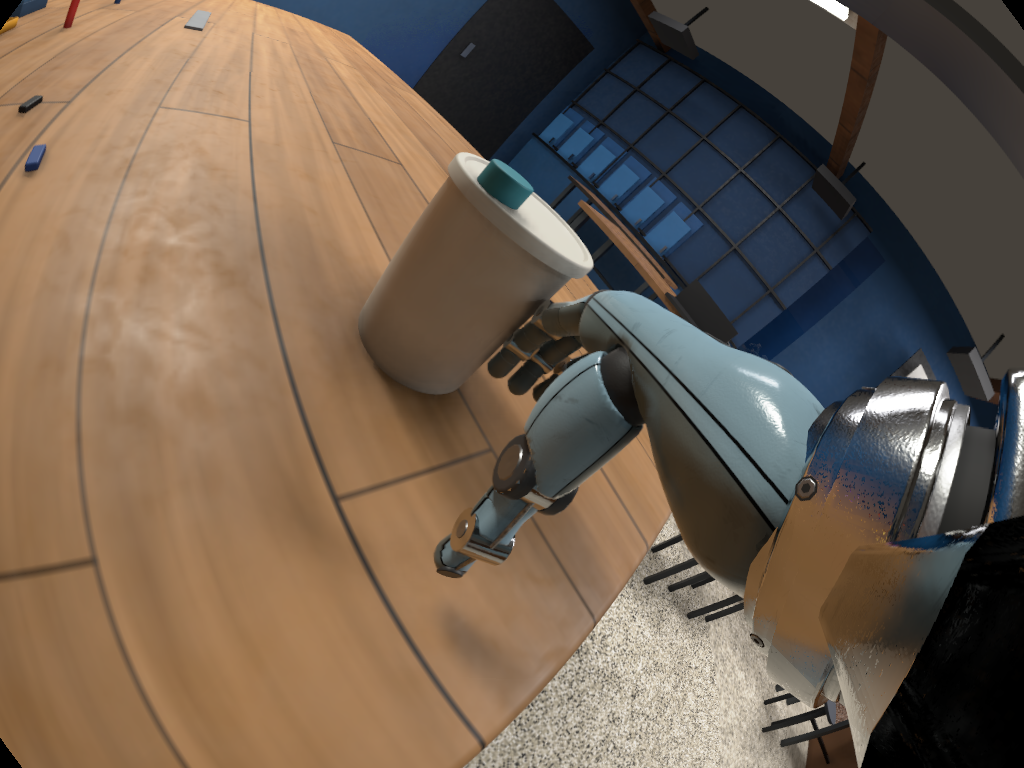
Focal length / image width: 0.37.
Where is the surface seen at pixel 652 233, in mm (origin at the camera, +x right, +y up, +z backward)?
(1591, 1704, -3812)

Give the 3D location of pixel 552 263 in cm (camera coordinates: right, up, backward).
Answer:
(2.0, 5.9, -17.7)

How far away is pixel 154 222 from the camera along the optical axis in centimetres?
15.3

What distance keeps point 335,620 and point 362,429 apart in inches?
4.10

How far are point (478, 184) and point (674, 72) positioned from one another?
5.410 meters

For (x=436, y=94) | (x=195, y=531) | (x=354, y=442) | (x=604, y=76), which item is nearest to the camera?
(x=195, y=531)

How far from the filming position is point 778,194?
293.8 centimetres

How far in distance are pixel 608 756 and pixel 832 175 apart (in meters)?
4.200

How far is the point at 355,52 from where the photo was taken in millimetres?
1014

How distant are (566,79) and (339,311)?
593.9cm

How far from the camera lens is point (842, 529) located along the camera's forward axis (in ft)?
0.108

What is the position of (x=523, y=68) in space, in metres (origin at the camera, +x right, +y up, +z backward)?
(0.151, 4.155, -3.716)

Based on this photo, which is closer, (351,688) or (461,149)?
(351,688)

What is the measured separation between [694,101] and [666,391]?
5.154m

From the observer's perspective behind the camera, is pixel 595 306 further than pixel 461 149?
No

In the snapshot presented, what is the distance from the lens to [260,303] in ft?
0.628

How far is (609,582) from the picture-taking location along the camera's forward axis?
25.1 cm

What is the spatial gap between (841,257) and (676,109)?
2.589 meters

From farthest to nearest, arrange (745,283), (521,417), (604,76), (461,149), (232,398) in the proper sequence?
(604,76) → (745,283) → (461,149) → (521,417) → (232,398)

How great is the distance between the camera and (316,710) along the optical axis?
93 mm

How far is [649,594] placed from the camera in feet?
5.061

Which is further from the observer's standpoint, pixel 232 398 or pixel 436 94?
pixel 436 94

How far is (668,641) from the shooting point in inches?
55.48
